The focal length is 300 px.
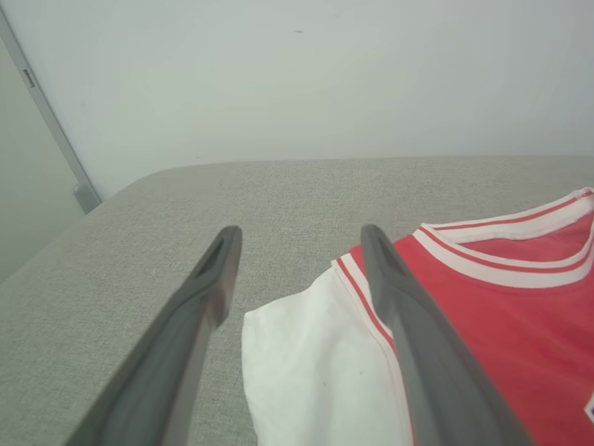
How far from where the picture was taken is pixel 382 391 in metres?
0.171

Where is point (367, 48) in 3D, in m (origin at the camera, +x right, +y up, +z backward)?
(0.123, 0.308, -0.514)

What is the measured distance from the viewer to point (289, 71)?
563 millimetres

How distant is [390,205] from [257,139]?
43.0 cm

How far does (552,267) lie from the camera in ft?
0.651

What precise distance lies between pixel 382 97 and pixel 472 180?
0.960 ft

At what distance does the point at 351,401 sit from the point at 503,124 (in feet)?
1.932

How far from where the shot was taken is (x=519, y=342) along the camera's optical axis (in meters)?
0.170

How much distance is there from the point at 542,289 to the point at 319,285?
15.0 cm

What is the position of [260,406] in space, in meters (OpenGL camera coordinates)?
(-0.021, -0.106, -0.176)

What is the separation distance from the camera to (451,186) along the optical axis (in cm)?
32.8

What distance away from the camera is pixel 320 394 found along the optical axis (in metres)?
0.173

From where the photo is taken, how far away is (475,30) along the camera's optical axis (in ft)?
1.519

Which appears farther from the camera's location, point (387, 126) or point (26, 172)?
point (26, 172)

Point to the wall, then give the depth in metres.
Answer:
[351, 75], 0.544 metres

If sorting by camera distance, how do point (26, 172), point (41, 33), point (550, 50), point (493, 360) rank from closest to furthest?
point (493, 360), point (550, 50), point (41, 33), point (26, 172)

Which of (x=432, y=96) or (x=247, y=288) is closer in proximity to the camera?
(x=247, y=288)

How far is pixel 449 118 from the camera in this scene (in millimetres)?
551
